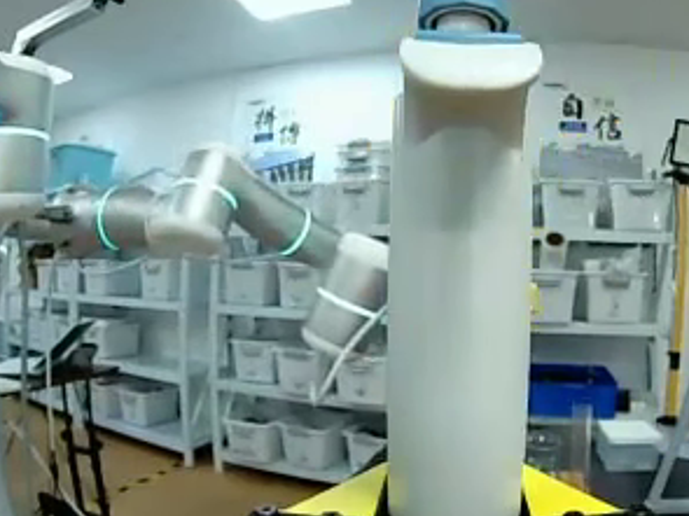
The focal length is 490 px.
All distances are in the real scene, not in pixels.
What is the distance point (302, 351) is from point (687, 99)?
102.69 inches

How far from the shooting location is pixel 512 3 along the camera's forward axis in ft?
7.573

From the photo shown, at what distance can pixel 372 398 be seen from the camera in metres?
2.204

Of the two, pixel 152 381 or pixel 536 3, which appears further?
pixel 152 381

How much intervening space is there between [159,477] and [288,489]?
2.504 ft

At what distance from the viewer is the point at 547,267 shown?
6.410 ft

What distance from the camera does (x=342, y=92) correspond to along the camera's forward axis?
122.19 inches

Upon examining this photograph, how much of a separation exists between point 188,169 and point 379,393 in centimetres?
161.3

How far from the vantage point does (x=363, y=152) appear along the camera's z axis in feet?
7.929

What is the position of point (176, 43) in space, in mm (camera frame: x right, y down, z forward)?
(-1219, -1457, 3044)

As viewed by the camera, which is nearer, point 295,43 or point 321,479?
point 321,479

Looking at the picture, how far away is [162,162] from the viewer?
11.945 feet

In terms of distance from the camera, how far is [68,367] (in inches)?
61.70

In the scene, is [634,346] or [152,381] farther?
[152,381]

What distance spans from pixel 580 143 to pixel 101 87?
377.0 centimetres

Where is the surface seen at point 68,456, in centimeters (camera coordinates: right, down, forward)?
(-117.5, 75.6, 167.5)

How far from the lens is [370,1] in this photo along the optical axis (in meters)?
2.489

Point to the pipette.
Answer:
[458, 332]
